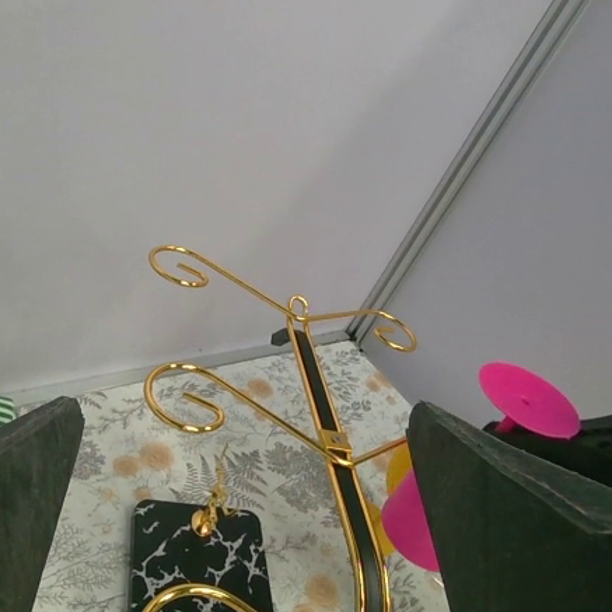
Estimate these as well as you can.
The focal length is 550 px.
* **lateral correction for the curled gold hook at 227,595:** left
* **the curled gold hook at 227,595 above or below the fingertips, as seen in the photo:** below
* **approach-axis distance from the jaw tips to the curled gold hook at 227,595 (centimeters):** 7
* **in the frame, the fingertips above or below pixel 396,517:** above
